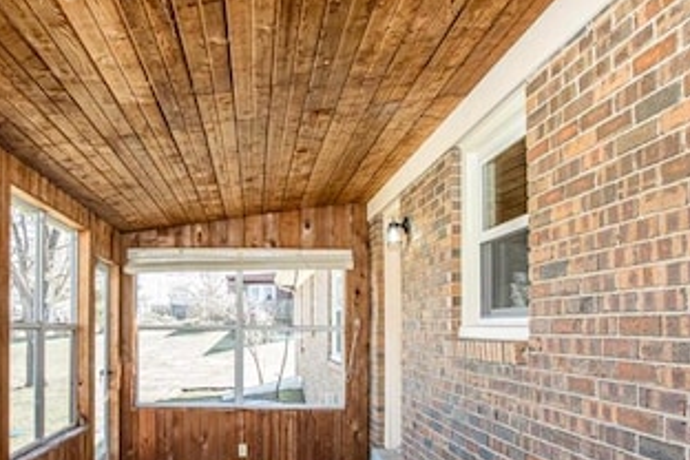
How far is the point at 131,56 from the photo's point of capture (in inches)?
93.8

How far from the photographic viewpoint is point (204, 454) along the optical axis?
19.3 feet

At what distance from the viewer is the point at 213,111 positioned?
311 cm

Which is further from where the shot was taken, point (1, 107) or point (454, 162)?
point (454, 162)

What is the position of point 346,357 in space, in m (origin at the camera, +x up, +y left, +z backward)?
(-1.25, 0.01, -6.24)

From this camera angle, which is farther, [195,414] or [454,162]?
[195,414]

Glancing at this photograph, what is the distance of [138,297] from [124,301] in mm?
142

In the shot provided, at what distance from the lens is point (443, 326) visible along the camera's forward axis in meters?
3.90

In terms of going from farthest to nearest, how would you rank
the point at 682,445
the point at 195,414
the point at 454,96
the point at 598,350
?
the point at 195,414
the point at 454,96
the point at 598,350
the point at 682,445

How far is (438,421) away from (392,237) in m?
1.59

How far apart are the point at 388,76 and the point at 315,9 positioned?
0.84 m

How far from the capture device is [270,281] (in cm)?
642

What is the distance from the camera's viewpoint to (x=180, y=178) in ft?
14.0

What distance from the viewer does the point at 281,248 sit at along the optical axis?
624 centimetres

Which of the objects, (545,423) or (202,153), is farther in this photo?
(202,153)

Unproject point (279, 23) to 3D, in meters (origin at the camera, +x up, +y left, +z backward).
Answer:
(0.69, 0.24, -2.32)

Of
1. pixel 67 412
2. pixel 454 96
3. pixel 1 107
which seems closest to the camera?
pixel 1 107

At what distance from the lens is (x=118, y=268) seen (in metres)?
5.96

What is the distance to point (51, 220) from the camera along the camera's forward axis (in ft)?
13.9

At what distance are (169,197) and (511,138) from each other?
2.60 meters

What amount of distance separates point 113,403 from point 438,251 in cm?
352

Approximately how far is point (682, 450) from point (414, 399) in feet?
8.89

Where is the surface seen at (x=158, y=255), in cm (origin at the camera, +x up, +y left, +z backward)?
(-25, 182, -606)
